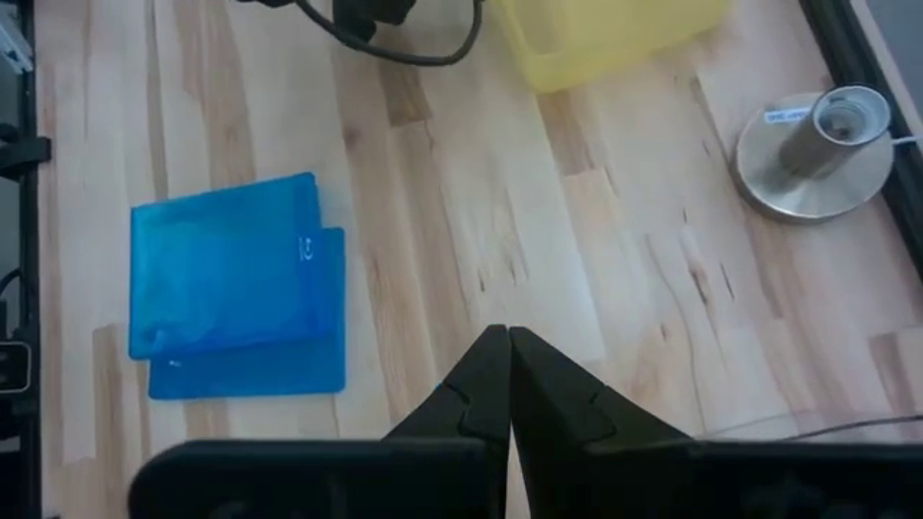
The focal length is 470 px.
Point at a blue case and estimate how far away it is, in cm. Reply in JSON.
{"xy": [219, 251], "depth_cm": 39.5}
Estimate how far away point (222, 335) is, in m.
0.382
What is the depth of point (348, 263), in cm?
40.0
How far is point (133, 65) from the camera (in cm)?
47.3
